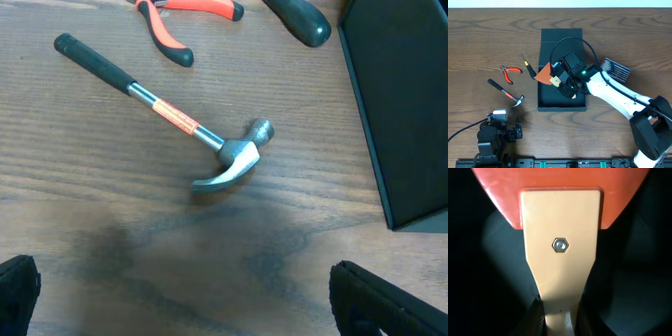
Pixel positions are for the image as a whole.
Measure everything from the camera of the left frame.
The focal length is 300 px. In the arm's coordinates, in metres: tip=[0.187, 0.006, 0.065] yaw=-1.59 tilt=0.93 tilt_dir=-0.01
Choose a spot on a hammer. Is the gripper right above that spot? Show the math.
Hammer: at (164, 106)
Going straight down, the gripper lands at: (185, 296)
Offset right in the picture ≈ -0.015 m
Offset up in the picture ≈ 0.119 m
Picture right, in the arm's axes = (cos(yaw), sin(yaw)) = (cos(-1.59), sin(-1.59)) = (-0.019, -1.000)
Picture up, in the arm's axes = (-sin(yaw), cos(yaw)) = (1.000, -0.019)
Move = offset right * picture right + offset up * picture up = -0.015 * (-0.019, -1.000) + 0.119 * (1.000, -0.019) = (0.119, 0.013) m
Target = tip + move = (0.187, 0.006) + (0.119, 0.013) = (0.306, 0.019) m
Distance to move = sqrt(0.119^2 + 0.013^2) = 0.120 m
Lined up (within 0.02 m)? 0.120 >= 0.02, so no
